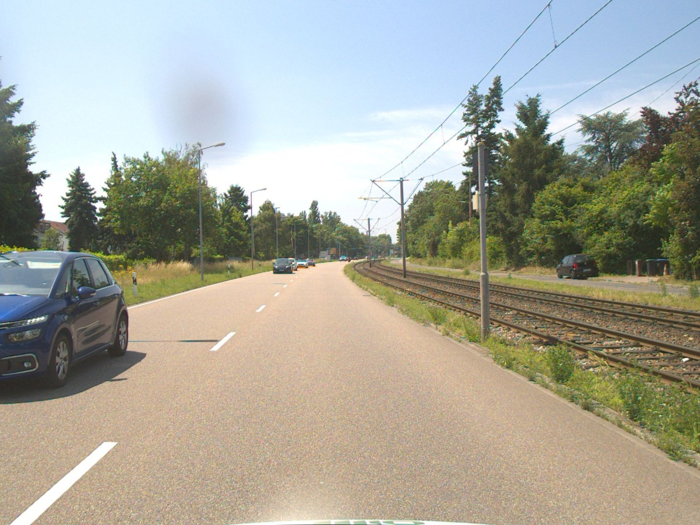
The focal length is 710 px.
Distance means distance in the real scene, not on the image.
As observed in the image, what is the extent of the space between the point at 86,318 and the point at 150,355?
1.89 metres

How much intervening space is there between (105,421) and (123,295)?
4764 mm

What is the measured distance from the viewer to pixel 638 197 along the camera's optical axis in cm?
4316

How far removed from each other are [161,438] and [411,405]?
2.68 metres

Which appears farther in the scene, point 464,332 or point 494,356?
point 464,332

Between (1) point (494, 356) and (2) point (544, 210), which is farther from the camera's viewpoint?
(2) point (544, 210)

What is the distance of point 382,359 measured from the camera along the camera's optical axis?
1072 centimetres

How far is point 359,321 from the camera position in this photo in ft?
57.2

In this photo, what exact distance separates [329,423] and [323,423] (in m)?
0.06

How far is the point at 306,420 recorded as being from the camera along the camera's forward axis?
6648 mm

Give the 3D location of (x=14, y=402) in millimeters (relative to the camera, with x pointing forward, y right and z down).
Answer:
(7640, -3673, 1456)

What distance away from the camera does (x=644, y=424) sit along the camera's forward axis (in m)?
6.54

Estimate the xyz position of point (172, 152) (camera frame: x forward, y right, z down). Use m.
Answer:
(73.83, -18.68, -11.09)

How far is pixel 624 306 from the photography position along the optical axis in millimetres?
21062

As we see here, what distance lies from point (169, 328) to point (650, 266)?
109 feet

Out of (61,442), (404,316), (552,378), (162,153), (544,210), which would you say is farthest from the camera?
(162,153)

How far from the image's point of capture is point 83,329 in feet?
29.8

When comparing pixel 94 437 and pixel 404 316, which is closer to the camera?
pixel 94 437

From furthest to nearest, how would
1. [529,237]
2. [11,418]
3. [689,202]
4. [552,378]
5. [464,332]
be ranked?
1. [529,237]
2. [689,202]
3. [464,332]
4. [552,378]
5. [11,418]

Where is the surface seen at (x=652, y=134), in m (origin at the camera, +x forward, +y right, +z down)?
(48.79, 20.66, -8.36)

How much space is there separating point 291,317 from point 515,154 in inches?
1927

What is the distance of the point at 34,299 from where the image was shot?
8.99 m

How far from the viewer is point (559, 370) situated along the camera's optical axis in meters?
8.77
